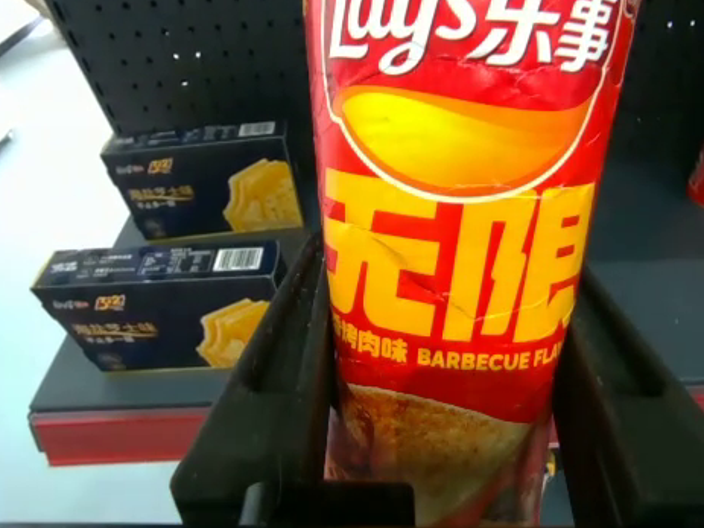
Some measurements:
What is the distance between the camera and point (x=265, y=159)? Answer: 0.454 m
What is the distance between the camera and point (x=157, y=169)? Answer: 0.456 m
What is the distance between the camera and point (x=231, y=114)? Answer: 0.536 m
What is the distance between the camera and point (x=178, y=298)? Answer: 0.338 m
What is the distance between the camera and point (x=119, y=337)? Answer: 0.371 m
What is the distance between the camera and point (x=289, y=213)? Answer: 0.500 m
